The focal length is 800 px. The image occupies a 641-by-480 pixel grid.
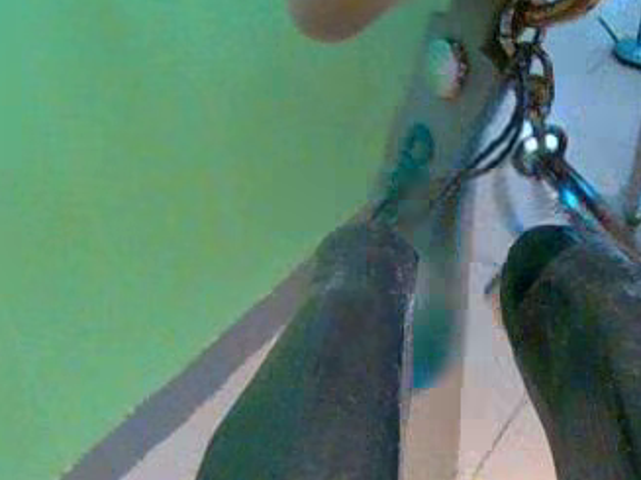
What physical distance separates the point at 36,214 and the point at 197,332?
0.14 m

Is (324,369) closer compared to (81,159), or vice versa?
(324,369)

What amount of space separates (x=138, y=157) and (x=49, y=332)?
8.5 centimetres

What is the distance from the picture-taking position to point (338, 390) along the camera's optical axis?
0.07m

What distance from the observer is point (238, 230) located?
1.471 ft

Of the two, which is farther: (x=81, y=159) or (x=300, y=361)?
(x=81, y=159)

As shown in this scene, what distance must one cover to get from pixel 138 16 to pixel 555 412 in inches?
11.97

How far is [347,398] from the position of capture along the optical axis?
0.07 meters

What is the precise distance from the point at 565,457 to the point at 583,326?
14 millimetres

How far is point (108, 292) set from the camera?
1.256ft

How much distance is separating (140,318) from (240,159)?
96 mm

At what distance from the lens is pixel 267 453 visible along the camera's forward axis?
64 mm

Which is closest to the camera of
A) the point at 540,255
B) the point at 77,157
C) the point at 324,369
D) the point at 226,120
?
the point at 324,369

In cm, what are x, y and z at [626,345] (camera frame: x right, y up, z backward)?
(2.7, -0.9, -6.9)

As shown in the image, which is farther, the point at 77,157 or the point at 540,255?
the point at 77,157

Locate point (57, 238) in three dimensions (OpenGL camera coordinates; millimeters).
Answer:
(-110, 1, -349)

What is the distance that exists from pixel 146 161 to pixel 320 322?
0.31 metres

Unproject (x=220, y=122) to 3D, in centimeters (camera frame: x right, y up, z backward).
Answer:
(-5.0, 5.9, -40.8)

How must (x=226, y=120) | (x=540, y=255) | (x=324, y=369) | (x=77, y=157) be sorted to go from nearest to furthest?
(x=324, y=369) → (x=540, y=255) → (x=77, y=157) → (x=226, y=120)

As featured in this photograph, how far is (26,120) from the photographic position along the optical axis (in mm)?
320

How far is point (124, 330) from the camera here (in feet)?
1.32

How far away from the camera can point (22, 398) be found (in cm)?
36.4

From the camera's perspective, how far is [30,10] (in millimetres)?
306
